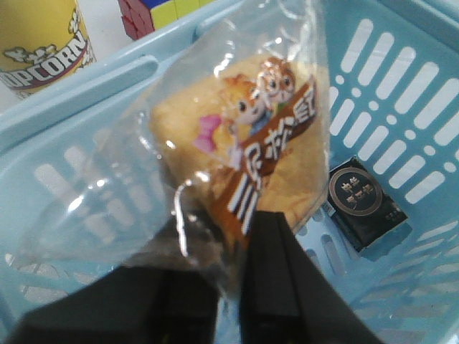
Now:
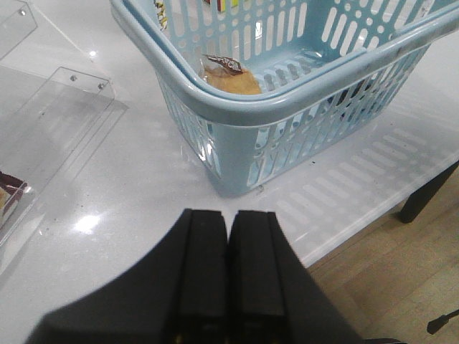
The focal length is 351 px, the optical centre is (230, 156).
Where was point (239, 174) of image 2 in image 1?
out of view
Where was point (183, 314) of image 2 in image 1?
on the gripper
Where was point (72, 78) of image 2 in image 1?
out of view
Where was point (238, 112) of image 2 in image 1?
out of view
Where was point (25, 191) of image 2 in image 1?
out of view
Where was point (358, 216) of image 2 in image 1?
out of view
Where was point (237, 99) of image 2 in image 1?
out of view
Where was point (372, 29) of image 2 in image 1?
[394, 130]
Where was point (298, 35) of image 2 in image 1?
hidden
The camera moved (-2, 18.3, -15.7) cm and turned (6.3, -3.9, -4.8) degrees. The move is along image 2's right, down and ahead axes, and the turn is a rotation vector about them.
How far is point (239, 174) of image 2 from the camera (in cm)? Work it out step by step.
Same point in image 1: out of view, so can't triangulate
Estimated depth ≈ 35.5 cm
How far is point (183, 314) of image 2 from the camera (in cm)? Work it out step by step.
Same point in image 1: it moves with the camera, so can't triangulate
Estimated depth ≈ 6.9 cm
